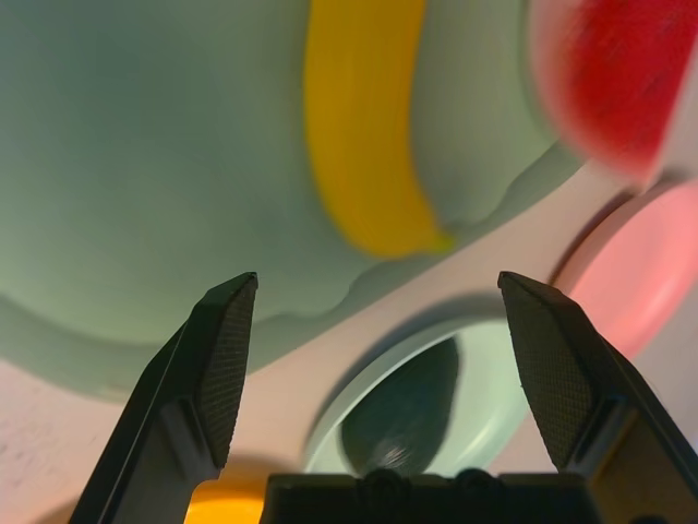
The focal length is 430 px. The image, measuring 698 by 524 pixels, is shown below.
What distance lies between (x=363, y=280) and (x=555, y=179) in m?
0.126

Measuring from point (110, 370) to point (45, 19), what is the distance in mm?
124

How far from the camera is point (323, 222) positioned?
0.608 ft

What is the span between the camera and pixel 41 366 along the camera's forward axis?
16.0 centimetres

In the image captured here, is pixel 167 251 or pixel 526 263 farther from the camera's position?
pixel 526 263

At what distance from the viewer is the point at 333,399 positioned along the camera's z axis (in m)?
0.239

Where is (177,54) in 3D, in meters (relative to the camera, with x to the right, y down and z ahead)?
(-0.052, -0.065, 0.134)

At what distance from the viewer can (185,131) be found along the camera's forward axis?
0.146 m

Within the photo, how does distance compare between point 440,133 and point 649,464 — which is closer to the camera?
point 649,464

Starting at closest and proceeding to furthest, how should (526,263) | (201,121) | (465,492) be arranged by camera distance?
1. (465,492)
2. (201,121)
3. (526,263)

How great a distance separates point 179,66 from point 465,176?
0.135 m

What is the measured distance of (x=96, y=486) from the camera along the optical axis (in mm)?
66

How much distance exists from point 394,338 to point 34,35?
19.6 centimetres

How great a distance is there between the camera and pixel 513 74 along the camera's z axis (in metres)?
0.194

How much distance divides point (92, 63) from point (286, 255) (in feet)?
0.314

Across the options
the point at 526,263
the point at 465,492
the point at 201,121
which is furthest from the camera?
the point at 526,263

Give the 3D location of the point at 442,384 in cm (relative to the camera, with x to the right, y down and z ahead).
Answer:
(5.7, 7.1, 24.6)

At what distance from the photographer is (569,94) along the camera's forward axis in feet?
0.644

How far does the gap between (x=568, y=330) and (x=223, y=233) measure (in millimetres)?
125

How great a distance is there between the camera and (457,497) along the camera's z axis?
60mm

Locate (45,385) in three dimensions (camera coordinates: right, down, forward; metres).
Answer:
(-0.115, 0.048, 0.163)

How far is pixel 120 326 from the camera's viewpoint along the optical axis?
0.166 metres
